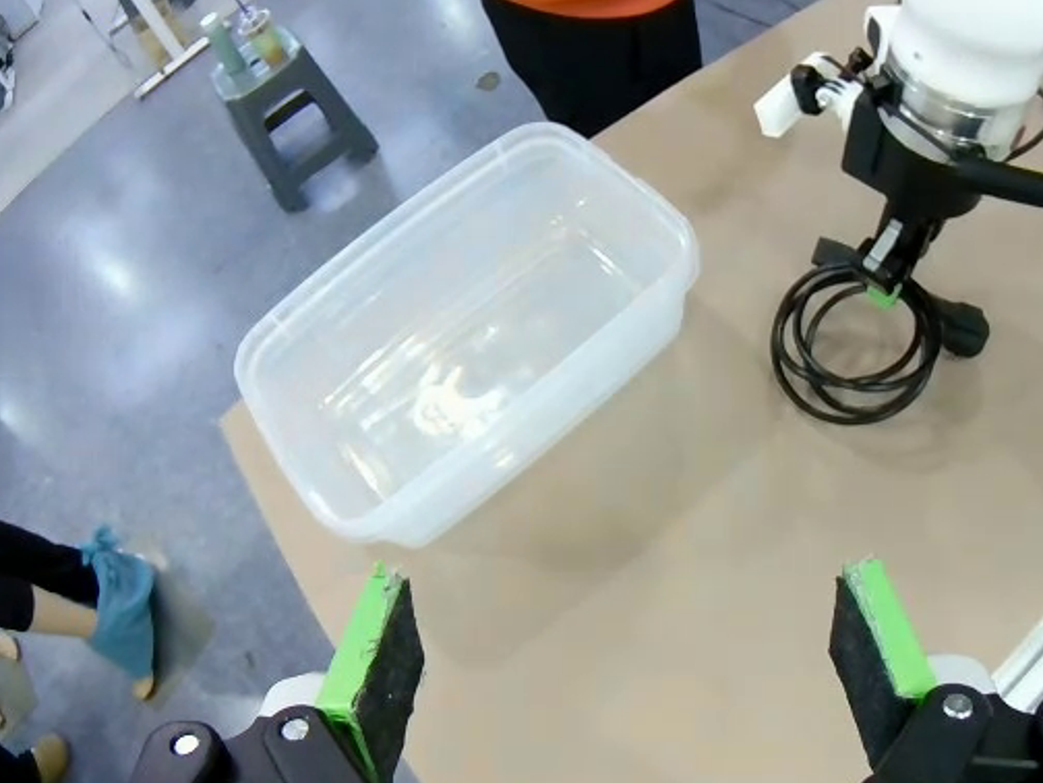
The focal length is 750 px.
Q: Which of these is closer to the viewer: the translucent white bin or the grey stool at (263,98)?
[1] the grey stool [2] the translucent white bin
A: 2
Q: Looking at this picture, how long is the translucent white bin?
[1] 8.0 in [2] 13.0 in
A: 2
